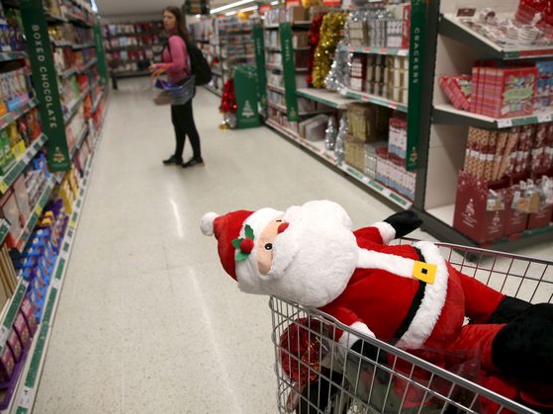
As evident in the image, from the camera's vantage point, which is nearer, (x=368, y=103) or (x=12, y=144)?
(x=12, y=144)

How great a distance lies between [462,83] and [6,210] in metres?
2.58

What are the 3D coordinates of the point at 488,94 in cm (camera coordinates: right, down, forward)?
(118, -63, 232)

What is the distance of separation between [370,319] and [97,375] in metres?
1.45

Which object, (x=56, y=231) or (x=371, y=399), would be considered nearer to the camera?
(x=371, y=399)

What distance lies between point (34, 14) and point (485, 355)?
3285 mm

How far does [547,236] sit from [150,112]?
7786 millimetres

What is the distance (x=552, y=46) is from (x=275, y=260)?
7.32 ft

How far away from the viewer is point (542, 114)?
233cm

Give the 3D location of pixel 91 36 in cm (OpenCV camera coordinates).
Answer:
(-377, -349, 869)

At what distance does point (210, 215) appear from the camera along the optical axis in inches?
47.6

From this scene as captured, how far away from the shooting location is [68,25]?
5.60 m

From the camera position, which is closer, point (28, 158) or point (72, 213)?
point (28, 158)

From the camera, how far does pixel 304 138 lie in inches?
209

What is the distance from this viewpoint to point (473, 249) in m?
1.15

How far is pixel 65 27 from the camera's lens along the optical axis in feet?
17.4

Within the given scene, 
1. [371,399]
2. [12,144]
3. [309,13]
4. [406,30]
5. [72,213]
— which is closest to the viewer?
[371,399]

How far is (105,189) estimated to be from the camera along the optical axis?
4.39m

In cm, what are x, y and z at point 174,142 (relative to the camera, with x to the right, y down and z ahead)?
(-147, -93, 611)

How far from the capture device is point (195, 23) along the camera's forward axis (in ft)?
43.4

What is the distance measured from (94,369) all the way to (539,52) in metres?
2.76

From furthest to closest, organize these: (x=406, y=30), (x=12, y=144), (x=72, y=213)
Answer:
1. (x=72, y=213)
2. (x=406, y=30)
3. (x=12, y=144)

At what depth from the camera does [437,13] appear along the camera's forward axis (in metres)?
2.46
